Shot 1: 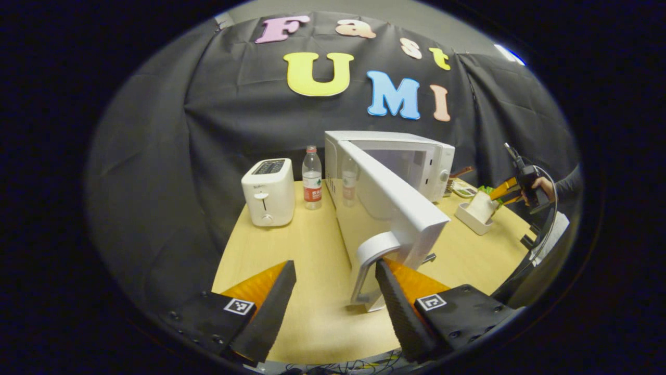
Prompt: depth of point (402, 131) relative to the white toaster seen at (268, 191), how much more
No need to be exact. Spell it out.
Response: Four hundred thirty-four millimetres

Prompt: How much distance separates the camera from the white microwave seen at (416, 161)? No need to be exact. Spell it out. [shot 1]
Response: Five hundred eighty-three millimetres

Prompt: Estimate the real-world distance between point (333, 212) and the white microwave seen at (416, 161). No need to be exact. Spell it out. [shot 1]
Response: Three hundred eighty-eight millimetres

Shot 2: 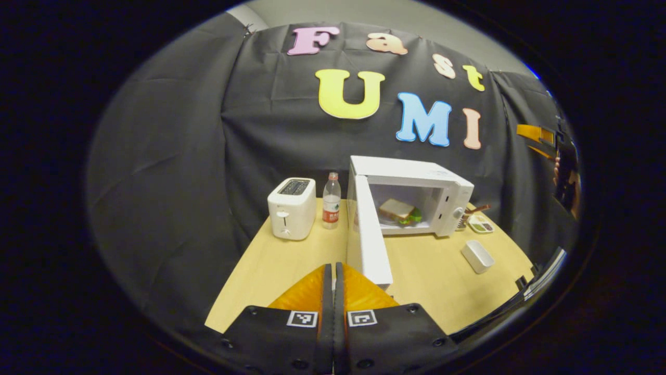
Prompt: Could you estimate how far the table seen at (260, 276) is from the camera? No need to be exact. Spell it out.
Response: Three hundred seventy-four millimetres

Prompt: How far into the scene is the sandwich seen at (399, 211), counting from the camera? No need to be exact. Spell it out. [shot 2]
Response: Six hundred thirty-five millimetres

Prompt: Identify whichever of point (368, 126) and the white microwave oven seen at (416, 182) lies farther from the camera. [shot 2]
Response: Point (368, 126)

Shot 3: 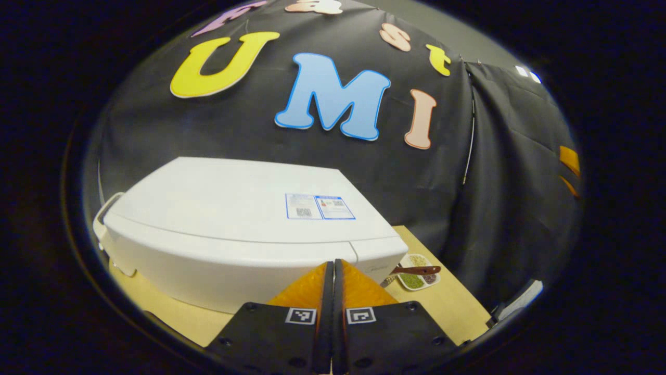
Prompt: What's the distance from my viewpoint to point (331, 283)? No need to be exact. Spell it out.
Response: Ninety-nine millimetres

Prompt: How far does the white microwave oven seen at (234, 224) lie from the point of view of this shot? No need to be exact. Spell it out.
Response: One hundred fifty-one millimetres

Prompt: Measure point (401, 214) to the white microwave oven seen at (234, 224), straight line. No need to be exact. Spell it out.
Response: Six hundred ninety-three millimetres

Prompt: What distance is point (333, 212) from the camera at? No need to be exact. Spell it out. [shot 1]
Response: Five hundred fifty-eight millimetres

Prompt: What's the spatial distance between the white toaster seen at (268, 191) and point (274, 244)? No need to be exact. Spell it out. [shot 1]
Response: One hundred fifty-eight millimetres

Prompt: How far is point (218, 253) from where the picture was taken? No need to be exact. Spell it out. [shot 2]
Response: Seven hundred nineteen millimetres

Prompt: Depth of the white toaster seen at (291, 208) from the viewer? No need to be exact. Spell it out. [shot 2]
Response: Four hundred seventy-seven millimetres

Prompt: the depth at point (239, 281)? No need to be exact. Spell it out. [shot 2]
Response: Three hundred thirty-eight millimetres

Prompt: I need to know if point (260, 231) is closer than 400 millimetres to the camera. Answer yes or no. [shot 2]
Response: No

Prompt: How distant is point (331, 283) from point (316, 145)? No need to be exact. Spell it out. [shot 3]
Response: Four hundred seventy-three millimetres

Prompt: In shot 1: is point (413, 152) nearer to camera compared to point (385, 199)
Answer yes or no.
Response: No

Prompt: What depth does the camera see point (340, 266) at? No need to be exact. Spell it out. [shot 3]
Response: One hundred twenty-seven millimetres

